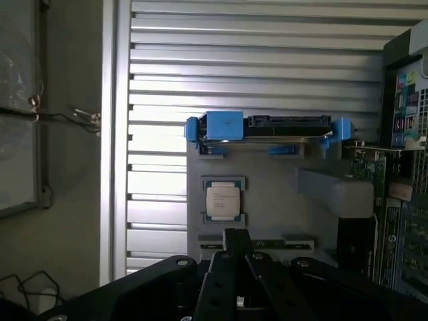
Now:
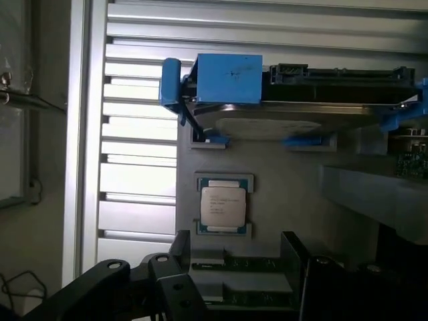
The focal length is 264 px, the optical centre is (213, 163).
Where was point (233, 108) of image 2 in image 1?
[227, 141]
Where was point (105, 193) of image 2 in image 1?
[131, 194]
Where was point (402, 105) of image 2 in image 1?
[325, 136]
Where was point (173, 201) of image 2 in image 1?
[185, 199]
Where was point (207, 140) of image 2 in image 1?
[209, 152]
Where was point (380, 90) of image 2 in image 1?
[311, 129]
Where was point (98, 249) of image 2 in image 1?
[127, 238]
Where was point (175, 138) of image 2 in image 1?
[185, 150]
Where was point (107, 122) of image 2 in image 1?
[131, 139]
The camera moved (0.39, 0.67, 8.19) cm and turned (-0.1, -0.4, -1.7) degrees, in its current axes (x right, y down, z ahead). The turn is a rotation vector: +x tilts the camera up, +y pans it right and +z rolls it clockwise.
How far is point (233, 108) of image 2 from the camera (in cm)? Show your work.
In image 1: (227, 141)
Lens distortion: small
With the camera's turn undone = (227, 141) rotated by (0.1, 0.4, 1.7) degrees = (230, 141)
Shift in y = 141 - 108 = 33 px
Pixels from centre = 141 - 163 = -22 px
Depth = (focal length * move down - pixels from centre * move ahead) / shift = (264 * 0.67 - (-22) * 8.19) / 33 = (176.88 - (-180.18)) / 33 = 357.06 / 33 = 10.8 cm
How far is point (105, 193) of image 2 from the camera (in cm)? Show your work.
In image 1: (131, 194)
Lens distortion: small
With the camera's turn undone = (131, 194) rotated by (0.1, 0.4, 1.7) degrees = (132, 191)
Shift in x = 132 - 105 = 27 px
Pixels from centre = 132 - 213 = -81 px
Depth = (focal length * move right - pixels from centre * move ahead) / shift = (264 * 0.39 - (-81) * 8.19) / 27 = (102.96 - (-663.39)) / 27 = 766.35 / 27 = 28.4 cm
